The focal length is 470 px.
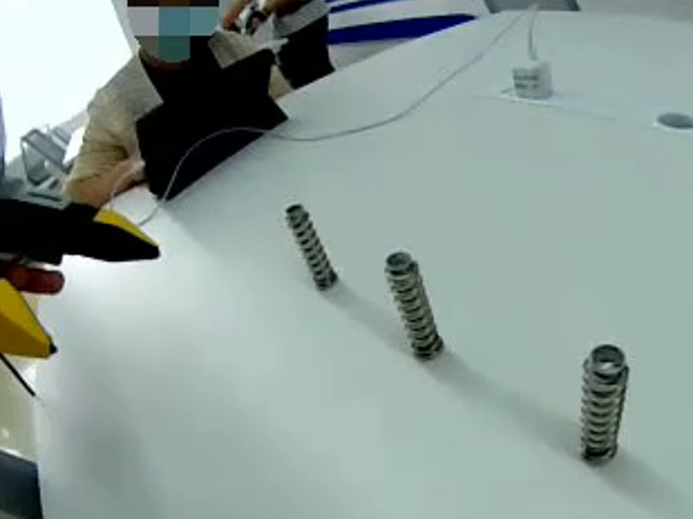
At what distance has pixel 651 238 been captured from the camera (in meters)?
0.243

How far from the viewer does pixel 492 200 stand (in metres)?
0.330

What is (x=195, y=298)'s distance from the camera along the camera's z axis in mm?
365

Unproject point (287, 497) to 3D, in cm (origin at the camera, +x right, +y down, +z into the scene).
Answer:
(-3.0, 10.5, 19.2)

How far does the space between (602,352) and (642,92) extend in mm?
442

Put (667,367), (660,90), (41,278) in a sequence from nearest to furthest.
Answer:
(667,367) < (41,278) < (660,90)

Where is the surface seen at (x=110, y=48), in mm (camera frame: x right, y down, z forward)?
(-2243, -1980, 3666)

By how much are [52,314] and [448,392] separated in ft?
1.565

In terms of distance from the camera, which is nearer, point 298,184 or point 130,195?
point 298,184

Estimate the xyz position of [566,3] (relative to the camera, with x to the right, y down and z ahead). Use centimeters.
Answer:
(76.8, -100.0, 144.7)

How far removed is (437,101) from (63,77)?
13.994ft

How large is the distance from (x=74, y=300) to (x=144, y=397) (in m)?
0.260

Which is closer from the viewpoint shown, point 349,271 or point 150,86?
point 349,271

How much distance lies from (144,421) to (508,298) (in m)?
0.235

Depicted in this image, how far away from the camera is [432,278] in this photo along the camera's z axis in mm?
282

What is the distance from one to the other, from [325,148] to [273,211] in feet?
0.434

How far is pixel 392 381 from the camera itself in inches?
8.93

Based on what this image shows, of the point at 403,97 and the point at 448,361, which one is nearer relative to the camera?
the point at 448,361

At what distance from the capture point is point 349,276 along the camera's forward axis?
312mm

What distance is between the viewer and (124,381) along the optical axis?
311 mm

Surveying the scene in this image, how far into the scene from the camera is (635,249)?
0.240 metres

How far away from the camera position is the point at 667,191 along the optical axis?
0.273 metres

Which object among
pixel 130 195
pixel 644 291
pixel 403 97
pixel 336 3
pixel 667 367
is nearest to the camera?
pixel 667 367
